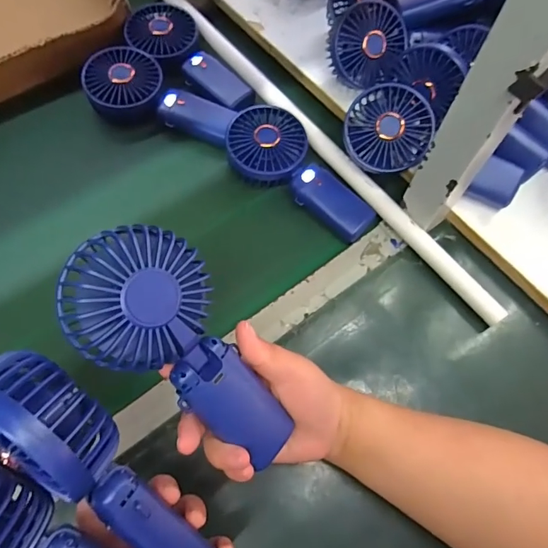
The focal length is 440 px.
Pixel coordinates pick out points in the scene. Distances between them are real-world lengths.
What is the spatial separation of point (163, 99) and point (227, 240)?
0.183 m

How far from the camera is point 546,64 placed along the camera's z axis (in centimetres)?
26.6

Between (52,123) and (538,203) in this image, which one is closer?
(538,203)

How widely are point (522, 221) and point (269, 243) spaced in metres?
0.259

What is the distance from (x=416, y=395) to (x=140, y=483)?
0.245 metres

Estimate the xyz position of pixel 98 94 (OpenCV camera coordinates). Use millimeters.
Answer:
(-196, -200, 489)

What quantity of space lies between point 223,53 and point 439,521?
530 mm

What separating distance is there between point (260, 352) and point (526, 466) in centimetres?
20.9

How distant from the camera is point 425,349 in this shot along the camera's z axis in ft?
1.352

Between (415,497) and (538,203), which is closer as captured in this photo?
(415,497)

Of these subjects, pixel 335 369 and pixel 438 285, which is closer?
pixel 335 369

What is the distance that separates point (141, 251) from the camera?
249 mm

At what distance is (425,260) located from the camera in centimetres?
44.3

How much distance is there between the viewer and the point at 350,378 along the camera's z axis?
39.2 cm

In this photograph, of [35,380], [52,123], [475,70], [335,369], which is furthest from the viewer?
[52,123]

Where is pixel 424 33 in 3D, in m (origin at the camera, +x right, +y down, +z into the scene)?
(0.167, -0.266, 0.481)

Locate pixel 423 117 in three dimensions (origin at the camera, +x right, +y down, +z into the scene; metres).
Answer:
(0.151, -0.158, 0.441)

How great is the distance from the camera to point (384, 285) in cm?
43.2

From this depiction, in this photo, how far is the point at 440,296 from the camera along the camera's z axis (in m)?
0.432

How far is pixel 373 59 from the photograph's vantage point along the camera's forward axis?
1.520 ft

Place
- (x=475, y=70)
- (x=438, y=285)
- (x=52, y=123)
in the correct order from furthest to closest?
(x=52, y=123) > (x=438, y=285) > (x=475, y=70)

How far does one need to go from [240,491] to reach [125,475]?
5.17 inches

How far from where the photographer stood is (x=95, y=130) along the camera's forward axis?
52.3cm
